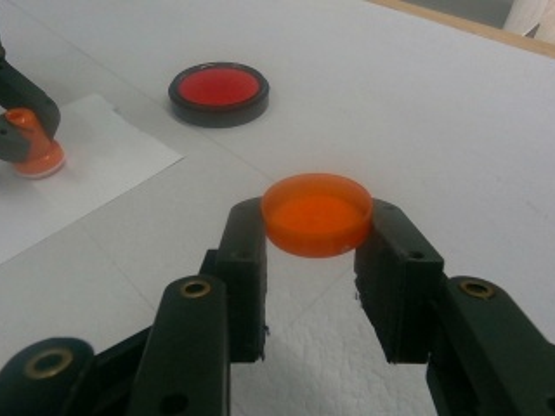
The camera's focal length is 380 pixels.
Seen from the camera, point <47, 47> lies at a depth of 32.4 centimeters.
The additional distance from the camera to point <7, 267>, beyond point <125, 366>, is 10.3 centimeters.
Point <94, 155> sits 22.4 centimeters from the camera.
